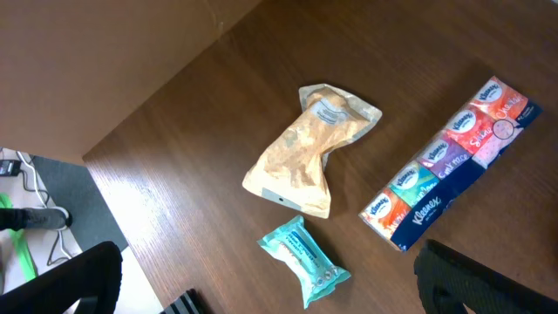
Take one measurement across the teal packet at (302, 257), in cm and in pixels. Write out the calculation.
Real size ≈ 11.5 cm
Opposite edges: (280, 226), (328, 293)
Size in pixels = √((328 - 280)² + (293 - 226)²) = 82 px
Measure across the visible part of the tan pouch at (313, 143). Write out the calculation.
Real size ≈ 21.5 cm
Opposite edges: (282, 204), (342, 90)
Size in pixels = √((342 - 282)² + (204 - 90)²) = 129 px
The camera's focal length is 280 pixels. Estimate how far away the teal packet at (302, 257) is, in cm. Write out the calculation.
Depth = focal length · real size / size in pixels = 280 · 11.5 / 82 = 39.3 cm
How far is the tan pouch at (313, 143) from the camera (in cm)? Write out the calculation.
Depth = focal length · real size / size in pixels = 280 · 21.5 / 129 = 46.7 cm
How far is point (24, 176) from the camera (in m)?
1.602
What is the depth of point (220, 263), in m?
0.462
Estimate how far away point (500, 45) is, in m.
0.447
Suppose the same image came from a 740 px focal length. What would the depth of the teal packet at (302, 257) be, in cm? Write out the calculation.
Depth = focal length · real size / size in pixels = 740 · 11.5 / 82 = 103.8 cm
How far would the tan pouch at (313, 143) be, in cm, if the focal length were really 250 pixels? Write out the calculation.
Depth = focal length · real size / size in pixels = 250 · 21.5 / 129 = 41.7 cm
